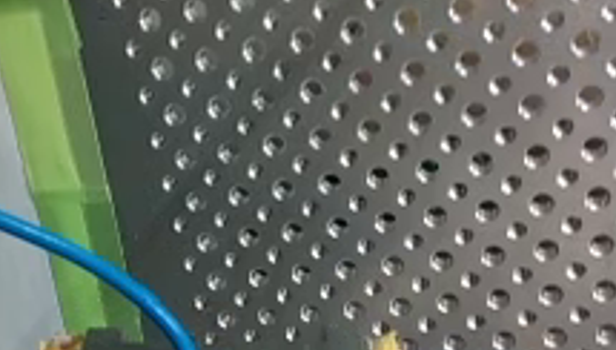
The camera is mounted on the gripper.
The camera is separated from the spot at pixel 411,164 by 14 in.
The picture puts the spot at pixel 545,116 at a depth of 13 in.
In this image, the depth of the spot at pixel 339,93 is roughly 14 in.
